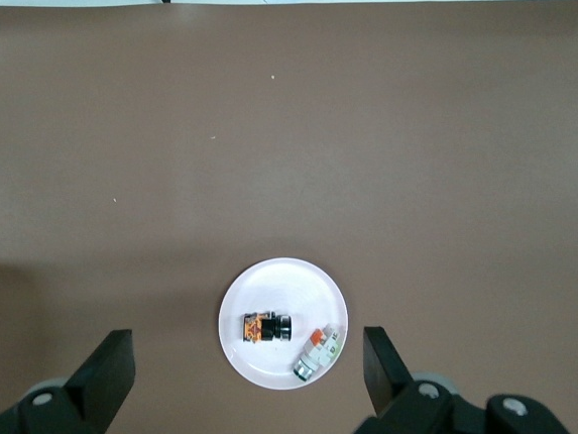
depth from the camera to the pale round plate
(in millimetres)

569 millimeters.

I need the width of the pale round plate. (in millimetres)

184 millimeters.

